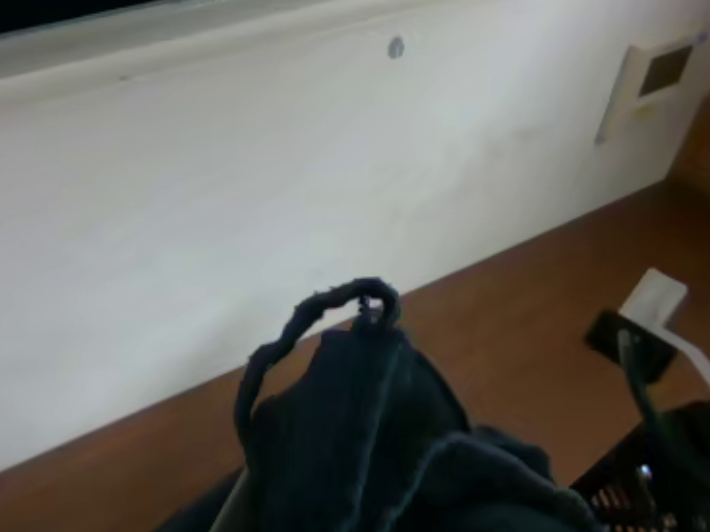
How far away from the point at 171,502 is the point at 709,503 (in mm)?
457

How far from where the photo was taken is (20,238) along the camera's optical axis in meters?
0.458

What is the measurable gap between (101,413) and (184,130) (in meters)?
0.315

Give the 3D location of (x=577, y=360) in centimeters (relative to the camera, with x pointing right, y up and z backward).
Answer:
(25.0, -10.7, -73.0)

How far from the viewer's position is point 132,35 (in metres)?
0.429

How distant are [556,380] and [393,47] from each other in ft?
1.309

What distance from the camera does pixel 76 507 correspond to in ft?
1.866

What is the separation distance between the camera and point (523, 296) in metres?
0.802

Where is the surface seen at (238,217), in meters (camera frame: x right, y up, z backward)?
(-0.106, 0.044, -0.568)

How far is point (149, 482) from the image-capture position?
1.943 feet

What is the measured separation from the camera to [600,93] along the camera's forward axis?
0.770 m

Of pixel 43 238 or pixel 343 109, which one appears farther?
pixel 343 109

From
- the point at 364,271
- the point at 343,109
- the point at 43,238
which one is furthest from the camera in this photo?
the point at 364,271

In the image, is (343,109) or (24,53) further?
(343,109)

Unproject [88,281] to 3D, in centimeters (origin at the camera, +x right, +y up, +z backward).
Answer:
(-22.6, -1.3, -51.5)

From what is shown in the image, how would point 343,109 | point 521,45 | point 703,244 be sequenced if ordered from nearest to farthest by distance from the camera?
point 343,109
point 521,45
point 703,244

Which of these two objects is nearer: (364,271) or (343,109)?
(343,109)

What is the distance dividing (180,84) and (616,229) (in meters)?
0.677

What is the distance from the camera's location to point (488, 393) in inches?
27.12

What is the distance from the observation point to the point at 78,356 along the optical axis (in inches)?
22.02

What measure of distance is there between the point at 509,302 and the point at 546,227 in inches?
6.27

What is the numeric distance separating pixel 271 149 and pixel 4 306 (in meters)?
0.255

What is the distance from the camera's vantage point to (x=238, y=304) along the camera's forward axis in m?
0.638
